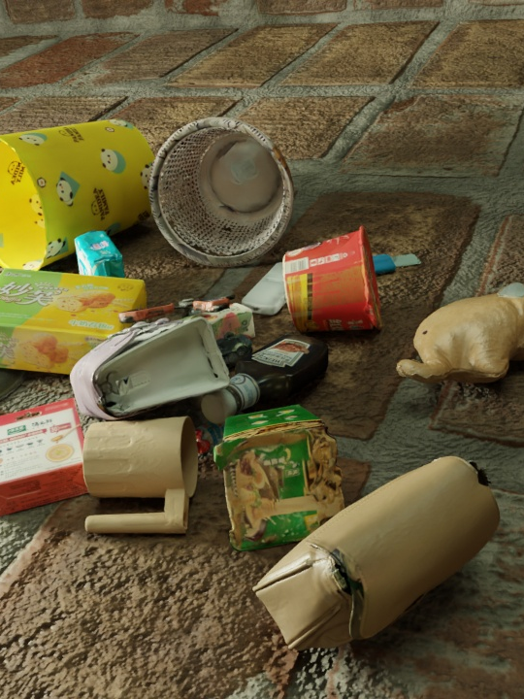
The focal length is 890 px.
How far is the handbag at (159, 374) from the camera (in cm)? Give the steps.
Opposite edges: (72, 391), (219, 348)
Physical size ≈ 17.2 cm
Apparent size = √((219 - 72)² + (391 - 348)²) = 153 px
Distance from the camera = focal length × physical size / apparent size = 890 × 17.2 / 153 = 100.1 cm
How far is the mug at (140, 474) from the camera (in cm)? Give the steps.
Opposite edges: (140, 421), (140, 533)
Physical size ≈ 11.5 cm
Apparent size = 533 - 421 = 112 px
Distance from the camera = focal length × physical size / apparent size = 890 × 11.5 / 112 = 91.4 cm
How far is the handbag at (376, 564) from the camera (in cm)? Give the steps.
Opposite edges: (279, 632), (485, 476)
Physical size ≈ 21.2 cm
Apparent size = √((485 - 279)² + (632 - 476)²) = 258 px
Distance from the camera = focal length × physical size / apparent size = 890 × 21.2 / 258 = 73.1 cm
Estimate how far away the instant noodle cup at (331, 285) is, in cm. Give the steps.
Opposite edges: (361, 225), (360, 330)
Physical size ≈ 13.7 cm
Apparent size = √((361 - 360)² + (330 - 225)²) = 105 px
Distance from the camera = focal length × physical size / apparent size = 890 × 13.7 / 105 = 116.1 cm
